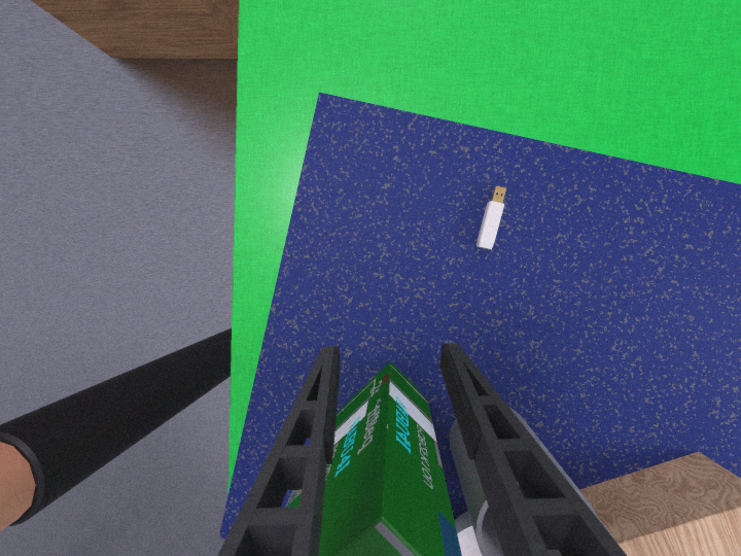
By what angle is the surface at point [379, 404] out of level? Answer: 90 deg
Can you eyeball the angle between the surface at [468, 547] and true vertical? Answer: 90 deg
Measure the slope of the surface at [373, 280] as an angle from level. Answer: 0 deg
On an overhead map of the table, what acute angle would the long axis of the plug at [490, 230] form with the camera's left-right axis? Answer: 77 deg
